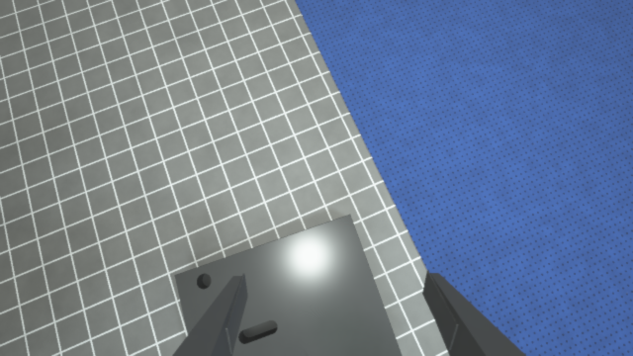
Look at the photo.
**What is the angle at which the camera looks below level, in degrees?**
Approx. 78 deg.

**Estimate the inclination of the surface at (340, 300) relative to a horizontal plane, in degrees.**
Approx. 0 deg.

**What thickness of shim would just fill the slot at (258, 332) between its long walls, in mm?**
Approx. 14 mm.

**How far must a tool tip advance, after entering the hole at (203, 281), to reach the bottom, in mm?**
Approx. 15 mm.

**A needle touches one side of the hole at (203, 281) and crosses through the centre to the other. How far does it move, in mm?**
Approx. 16 mm.

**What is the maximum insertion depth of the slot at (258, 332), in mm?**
Approx. 18 mm.

